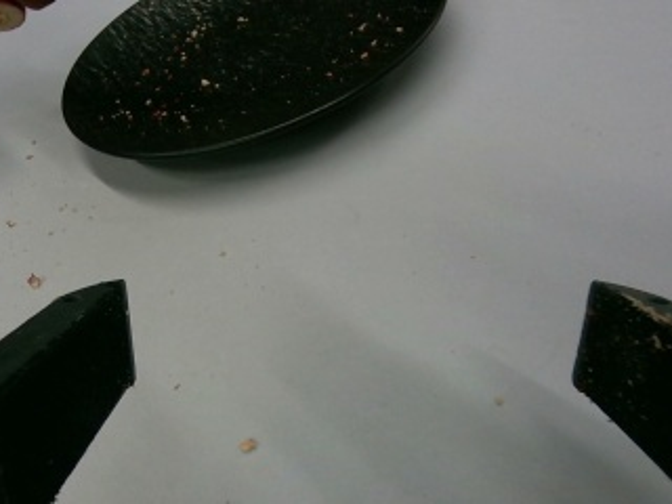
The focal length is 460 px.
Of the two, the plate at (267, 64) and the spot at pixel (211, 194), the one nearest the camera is the spot at pixel (211, 194).
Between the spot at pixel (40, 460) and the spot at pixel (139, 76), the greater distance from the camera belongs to the spot at pixel (139, 76).
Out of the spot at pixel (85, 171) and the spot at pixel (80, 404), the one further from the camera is the spot at pixel (85, 171).
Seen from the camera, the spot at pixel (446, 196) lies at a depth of 16.5 cm.
